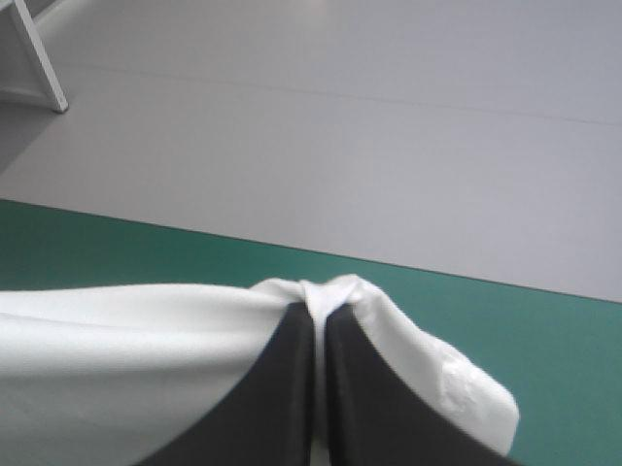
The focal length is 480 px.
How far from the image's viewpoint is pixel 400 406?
0.075m

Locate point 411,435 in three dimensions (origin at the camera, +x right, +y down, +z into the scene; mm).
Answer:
(14, 31, 66)

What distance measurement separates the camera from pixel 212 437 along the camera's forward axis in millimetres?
66

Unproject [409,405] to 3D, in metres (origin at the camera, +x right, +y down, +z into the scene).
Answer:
(0.015, 0.030, 0.075)

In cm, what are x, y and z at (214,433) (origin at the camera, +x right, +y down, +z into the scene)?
(-1.3, 3.1, 6.7)

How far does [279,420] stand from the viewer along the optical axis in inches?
2.77

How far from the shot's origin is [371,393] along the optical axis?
79mm

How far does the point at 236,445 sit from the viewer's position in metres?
0.064

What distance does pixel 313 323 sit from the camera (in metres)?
0.107

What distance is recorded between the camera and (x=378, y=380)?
0.083m

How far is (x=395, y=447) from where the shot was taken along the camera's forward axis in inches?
2.48

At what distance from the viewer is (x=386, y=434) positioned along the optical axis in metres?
0.066
